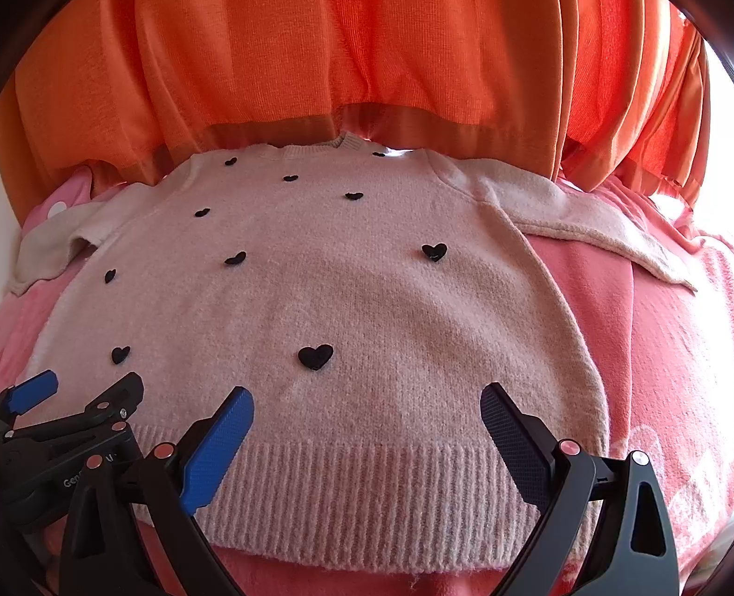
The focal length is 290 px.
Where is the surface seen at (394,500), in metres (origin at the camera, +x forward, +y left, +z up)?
(0.102, -0.012, -0.088)

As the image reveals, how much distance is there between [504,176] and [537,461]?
14.44 inches

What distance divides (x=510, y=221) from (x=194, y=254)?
299mm

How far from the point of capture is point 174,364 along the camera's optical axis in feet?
0.494

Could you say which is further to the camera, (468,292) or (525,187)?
(525,187)

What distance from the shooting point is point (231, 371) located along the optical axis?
0.487 feet

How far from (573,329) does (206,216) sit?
36.2cm

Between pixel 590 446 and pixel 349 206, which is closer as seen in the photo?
pixel 590 446

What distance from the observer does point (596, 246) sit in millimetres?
249

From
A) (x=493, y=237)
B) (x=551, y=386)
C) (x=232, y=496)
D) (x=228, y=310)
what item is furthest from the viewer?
(x=493, y=237)

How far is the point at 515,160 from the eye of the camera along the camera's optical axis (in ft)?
1.147

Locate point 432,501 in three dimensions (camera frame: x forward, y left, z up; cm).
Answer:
(10.1, -2.9, -8.9)

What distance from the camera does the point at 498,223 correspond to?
247 millimetres

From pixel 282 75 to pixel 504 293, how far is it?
42.2cm

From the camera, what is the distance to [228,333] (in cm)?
16.7

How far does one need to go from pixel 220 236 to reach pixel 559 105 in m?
0.449

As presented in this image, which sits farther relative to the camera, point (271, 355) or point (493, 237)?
point (493, 237)

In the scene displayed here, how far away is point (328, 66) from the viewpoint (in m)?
0.313

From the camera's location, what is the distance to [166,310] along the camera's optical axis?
0.596ft

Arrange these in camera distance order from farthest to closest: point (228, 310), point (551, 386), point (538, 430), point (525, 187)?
point (525, 187) > point (228, 310) > point (551, 386) > point (538, 430)

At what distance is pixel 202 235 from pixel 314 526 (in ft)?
0.875

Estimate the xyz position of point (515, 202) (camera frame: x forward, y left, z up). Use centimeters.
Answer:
(29.0, -17.3, 11.3)

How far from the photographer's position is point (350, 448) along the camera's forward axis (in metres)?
0.120
